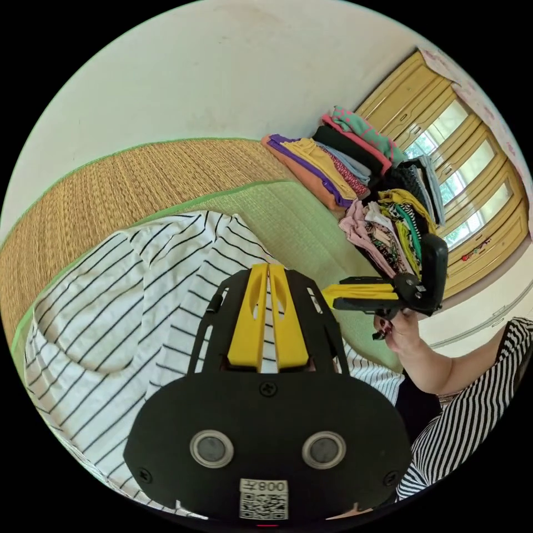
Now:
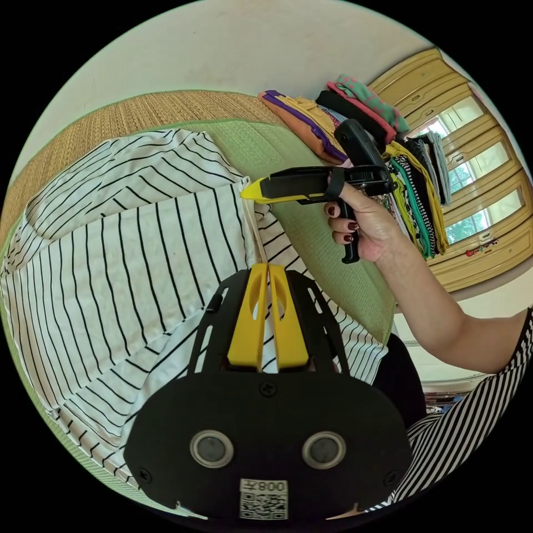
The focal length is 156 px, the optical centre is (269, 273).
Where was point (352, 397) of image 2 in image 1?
on the gripper
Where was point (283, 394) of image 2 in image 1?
on the gripper
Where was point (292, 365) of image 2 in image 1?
on the gripper
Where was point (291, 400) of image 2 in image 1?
on the gripper
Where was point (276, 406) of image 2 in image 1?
on the gripper
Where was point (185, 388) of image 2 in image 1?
on the gripper
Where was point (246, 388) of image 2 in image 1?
on the gripper
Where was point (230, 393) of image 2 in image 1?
on the gripper
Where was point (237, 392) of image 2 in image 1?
on the gripper
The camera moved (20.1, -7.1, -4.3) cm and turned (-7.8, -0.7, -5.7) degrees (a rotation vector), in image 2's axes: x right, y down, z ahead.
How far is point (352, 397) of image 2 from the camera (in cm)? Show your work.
In image 1: it moves with the camera, so can't triangulate
Depth by eye ≈ 4.2 cm
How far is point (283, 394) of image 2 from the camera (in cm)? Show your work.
In image 1: it moves with the camera, so can't triangulate
Depth by eye ≈ 4.6 cm
